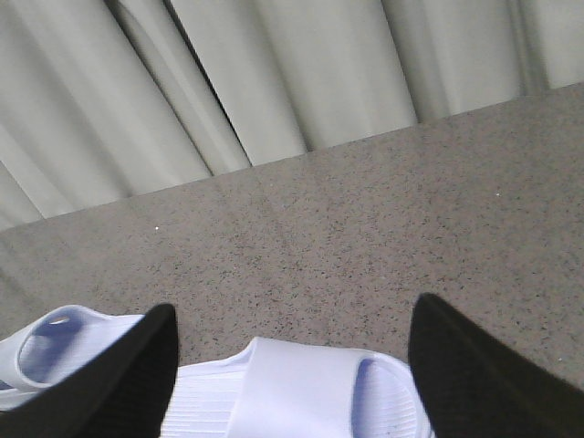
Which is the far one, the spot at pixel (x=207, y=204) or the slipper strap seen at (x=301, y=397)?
the spot at pixel (x=207, y=204)
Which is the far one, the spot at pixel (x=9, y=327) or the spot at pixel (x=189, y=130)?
the spot at pixel (x=189, y=130)
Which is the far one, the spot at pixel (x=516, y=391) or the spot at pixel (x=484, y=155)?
the spot at pixel (x=484, y=155)
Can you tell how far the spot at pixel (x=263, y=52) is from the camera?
62.2cm
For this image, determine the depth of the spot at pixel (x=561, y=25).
54.7cm
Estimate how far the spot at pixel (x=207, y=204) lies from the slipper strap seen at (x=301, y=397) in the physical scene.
42.3cm
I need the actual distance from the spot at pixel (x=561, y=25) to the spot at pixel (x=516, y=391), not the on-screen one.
61.1cm
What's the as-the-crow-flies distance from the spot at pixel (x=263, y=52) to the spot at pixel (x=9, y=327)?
49.9cm
